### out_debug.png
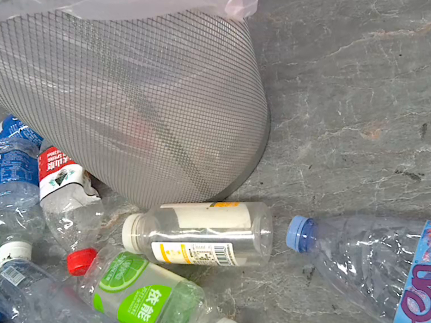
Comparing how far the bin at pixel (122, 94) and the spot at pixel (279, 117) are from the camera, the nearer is the bin at pixel (122, 94).
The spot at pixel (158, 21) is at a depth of 258 mm.
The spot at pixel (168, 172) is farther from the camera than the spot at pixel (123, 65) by 105 mm.
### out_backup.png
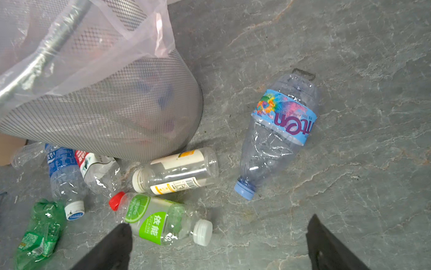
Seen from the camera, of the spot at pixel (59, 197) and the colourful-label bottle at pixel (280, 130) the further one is the spot at pixel (59, 197).
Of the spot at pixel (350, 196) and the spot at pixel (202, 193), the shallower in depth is the spot at pixel (350, 196).
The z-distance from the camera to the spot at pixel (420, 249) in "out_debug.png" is 282 mm.
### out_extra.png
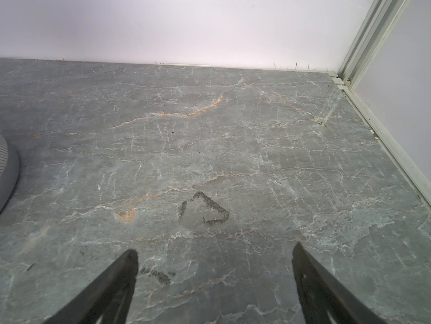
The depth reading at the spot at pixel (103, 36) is 378 mm.
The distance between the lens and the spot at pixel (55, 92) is 302 mm.
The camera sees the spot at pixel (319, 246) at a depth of 165 mm.
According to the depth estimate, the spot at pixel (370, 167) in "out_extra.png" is 221 mm from the camera.
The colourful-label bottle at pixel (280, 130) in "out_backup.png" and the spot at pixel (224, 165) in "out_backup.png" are 119 mm apart.
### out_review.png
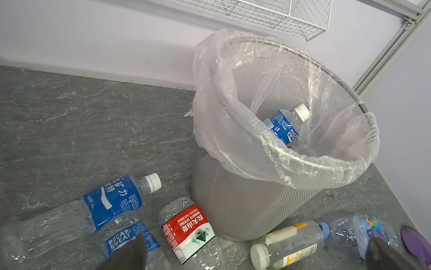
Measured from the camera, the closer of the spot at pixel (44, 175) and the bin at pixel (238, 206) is the bin at pixel (238, 206).
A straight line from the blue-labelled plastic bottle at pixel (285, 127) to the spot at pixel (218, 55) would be 220 mm long.
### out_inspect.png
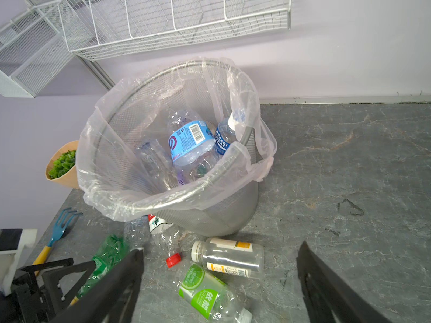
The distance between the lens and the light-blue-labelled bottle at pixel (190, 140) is 336 mm.
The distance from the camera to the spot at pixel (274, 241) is 401 mm.
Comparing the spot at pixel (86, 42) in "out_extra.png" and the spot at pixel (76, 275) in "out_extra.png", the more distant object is the spot at pixel (86, 42) in "out_extra.png".
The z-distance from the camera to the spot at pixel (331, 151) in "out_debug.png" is 415 mm.
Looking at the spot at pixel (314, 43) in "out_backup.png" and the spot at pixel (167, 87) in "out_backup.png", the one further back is the spot at pixel (314, 43) in "out_backup.png".
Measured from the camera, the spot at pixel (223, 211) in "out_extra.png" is 183 mm away.
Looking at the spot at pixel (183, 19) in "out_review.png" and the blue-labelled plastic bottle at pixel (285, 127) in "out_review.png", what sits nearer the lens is the blue-labelled plastic bottle at pixel (285, 127) in "out_review.png".
